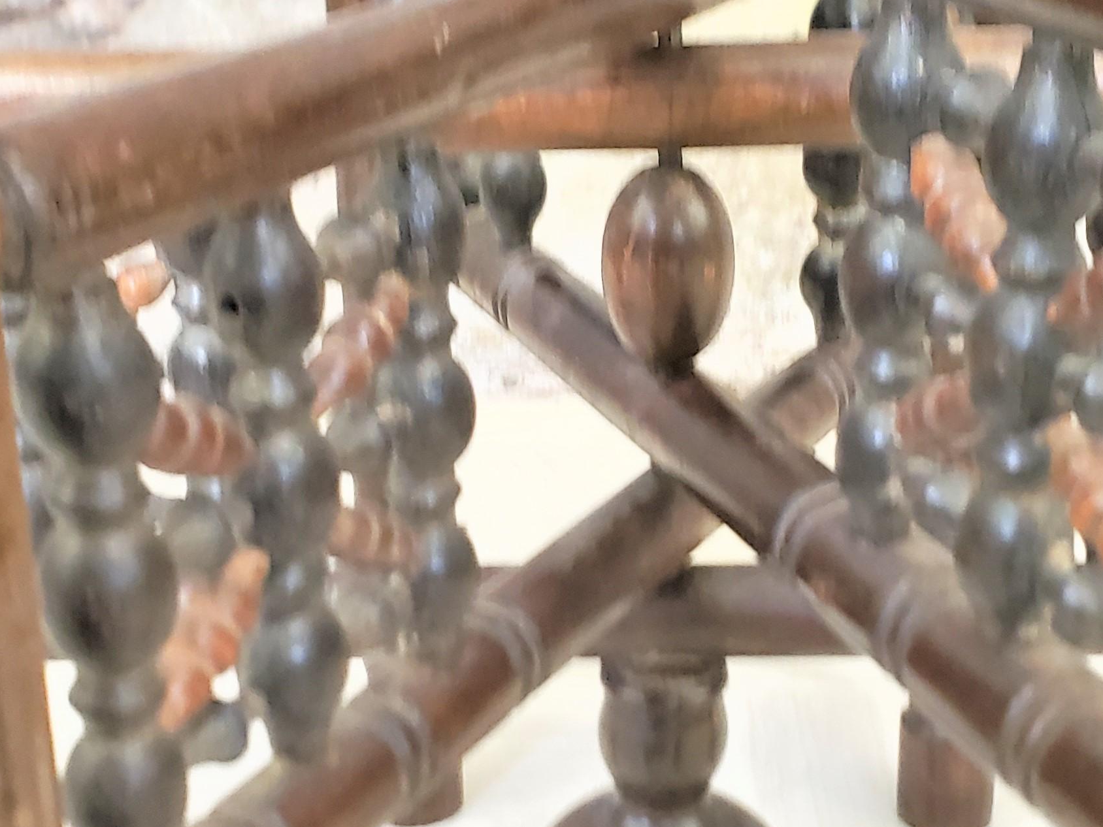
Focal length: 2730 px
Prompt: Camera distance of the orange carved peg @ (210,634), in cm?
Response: 61 centimetres.

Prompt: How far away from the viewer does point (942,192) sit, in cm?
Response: 62 centimetres.

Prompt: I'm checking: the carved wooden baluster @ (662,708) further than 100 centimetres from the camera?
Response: No.

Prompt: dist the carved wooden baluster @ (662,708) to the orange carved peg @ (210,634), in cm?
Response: 24 centimetres.

